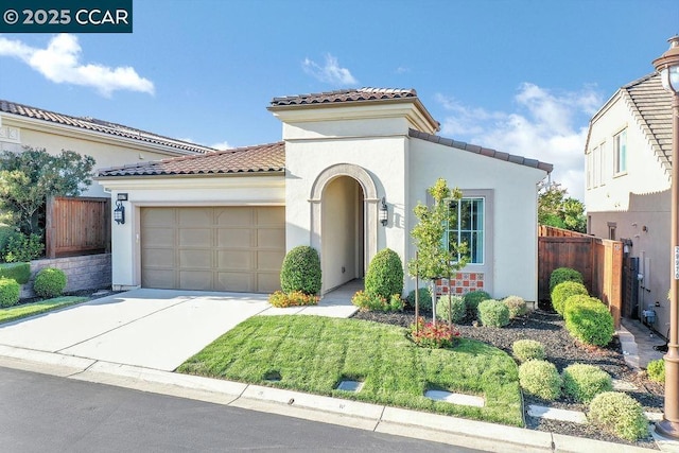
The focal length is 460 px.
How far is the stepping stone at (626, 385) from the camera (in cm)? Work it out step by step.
Opposite edges: (612, 383), (638, 388)
Physical size ≈ 38.6 cm
Size in pixels = sqrt((638 - 612)^2 + (388 - 383)^2) = 26 px
Depth = focal length * physical size / size in pixels = 460 * 38.6 / 26 = 682.9 cm
